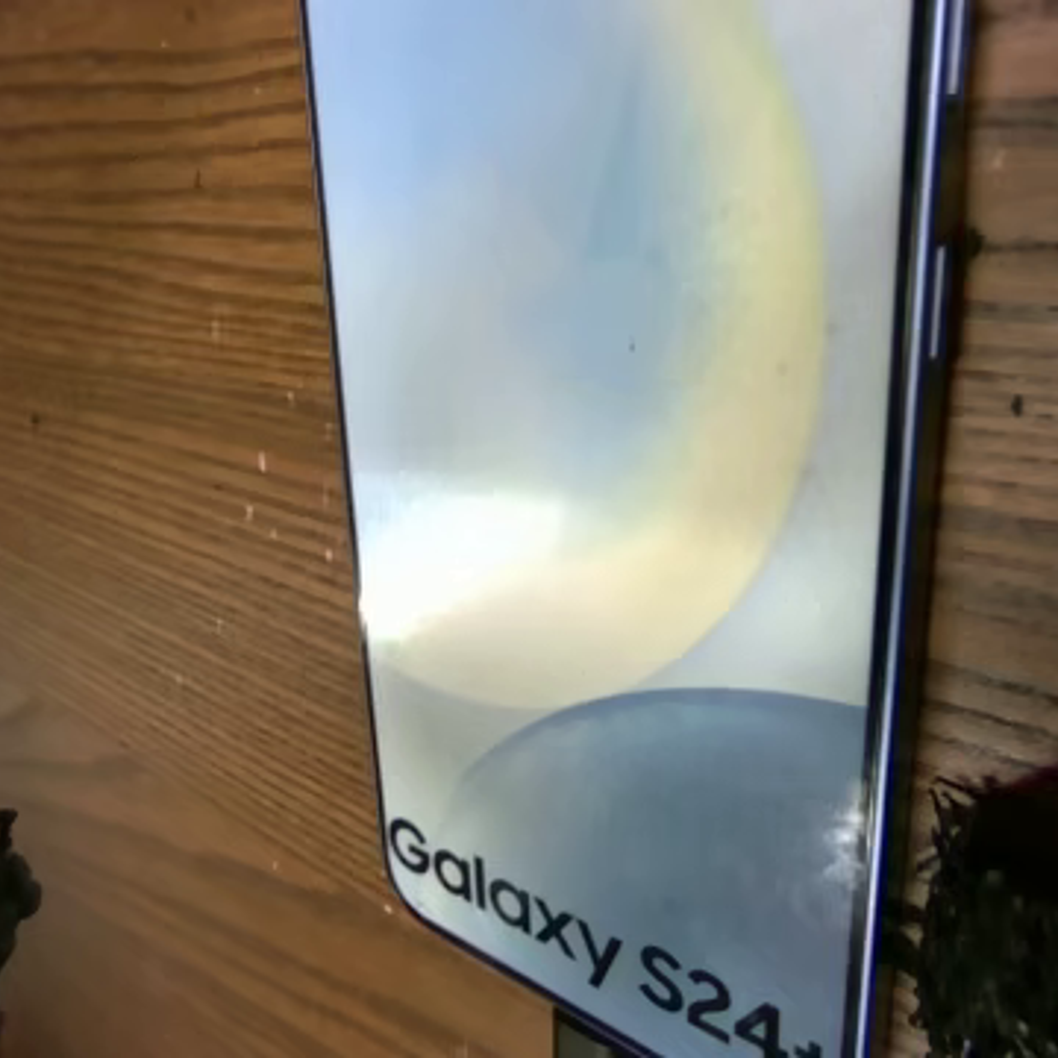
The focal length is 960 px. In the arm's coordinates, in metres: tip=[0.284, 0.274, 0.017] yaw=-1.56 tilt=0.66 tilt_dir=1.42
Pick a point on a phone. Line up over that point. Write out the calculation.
Phone: at (642, 216)
Where the gripper would land: (605, 769)
Offset right in the image: about 0.001 m
Offset up in the image: about 0.063 m
Image right, in the arm's axes = (cos(yaw), sin(yaw)) = (cos(-1.56), sin(-1.56)) = (0.011, -1.000)
Image up, in the arm's axes = (-sin(yaw), cos(yaw)) = (1.000, 0.011)
Move = offset right * image right + offset up * image up = 0.001 * (0.011, -1.000) + 0.063 * (1.000, 0.011) = (0.063, 0.000) m
Goal = tip + move = (0.284, 0.274) + (0.063, 0.000) = (0.347, 0.274) m
Distance to move = sqrt(0.063^2 + 0.000^2) = 0.063 m
Lined up before the move (within 0.02 m)? 0.063 >= 0.02, so no
